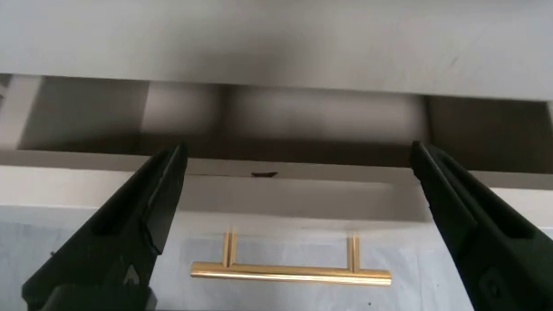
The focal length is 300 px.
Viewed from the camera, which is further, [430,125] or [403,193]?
[430,125]

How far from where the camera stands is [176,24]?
12.1cm

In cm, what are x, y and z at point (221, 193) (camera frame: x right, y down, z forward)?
(-2.4, 1.7, 13.1)

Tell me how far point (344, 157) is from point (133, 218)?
262mm

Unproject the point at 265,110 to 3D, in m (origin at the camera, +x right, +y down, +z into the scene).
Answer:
(-0.013, -0.050, 0.326)

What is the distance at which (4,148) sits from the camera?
16.5 cm

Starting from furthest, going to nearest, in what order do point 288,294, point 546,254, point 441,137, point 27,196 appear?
1. point 288,294
2. point 441,137
3. point 27,196
4. point 546,254

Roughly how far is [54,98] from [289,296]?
0.547 metres

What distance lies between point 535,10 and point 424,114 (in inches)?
9.20

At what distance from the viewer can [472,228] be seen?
0.082 m

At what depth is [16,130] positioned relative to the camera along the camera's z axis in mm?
169

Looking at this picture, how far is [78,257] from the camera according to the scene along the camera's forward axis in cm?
6.7

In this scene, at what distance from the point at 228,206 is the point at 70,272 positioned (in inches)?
2.76

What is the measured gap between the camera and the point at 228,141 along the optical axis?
306 mm

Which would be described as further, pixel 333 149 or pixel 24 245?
pixel 24 245

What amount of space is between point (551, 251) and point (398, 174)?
6.8cm

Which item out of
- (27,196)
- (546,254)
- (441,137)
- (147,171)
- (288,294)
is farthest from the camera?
(288,294)

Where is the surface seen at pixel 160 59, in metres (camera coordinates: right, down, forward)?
(-0.055, -0.045, 0.139)

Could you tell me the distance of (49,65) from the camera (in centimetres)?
14.4

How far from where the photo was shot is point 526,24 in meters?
0.116

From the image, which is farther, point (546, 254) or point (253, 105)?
point (253, 105)

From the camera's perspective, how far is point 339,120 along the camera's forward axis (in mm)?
329

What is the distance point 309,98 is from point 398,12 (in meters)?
0.223
